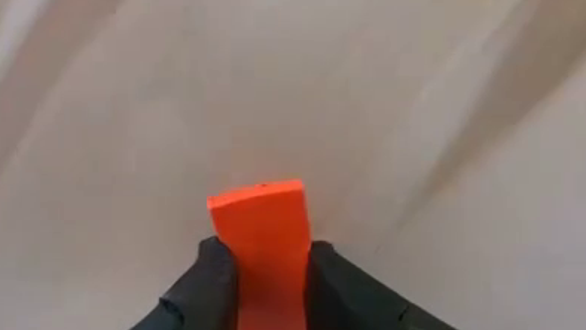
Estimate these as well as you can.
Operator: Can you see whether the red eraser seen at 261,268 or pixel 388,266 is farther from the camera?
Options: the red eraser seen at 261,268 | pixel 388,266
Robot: pixel 388,266
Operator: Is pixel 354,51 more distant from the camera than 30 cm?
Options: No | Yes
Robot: No
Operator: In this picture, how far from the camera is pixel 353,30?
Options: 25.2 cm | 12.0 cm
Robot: 12.0 cm
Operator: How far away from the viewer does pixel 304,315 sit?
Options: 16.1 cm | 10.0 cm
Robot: 10.0 cm
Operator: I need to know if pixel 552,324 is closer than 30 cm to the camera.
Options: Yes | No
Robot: Yes
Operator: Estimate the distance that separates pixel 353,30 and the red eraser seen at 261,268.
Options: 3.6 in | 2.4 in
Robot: 2.4 in
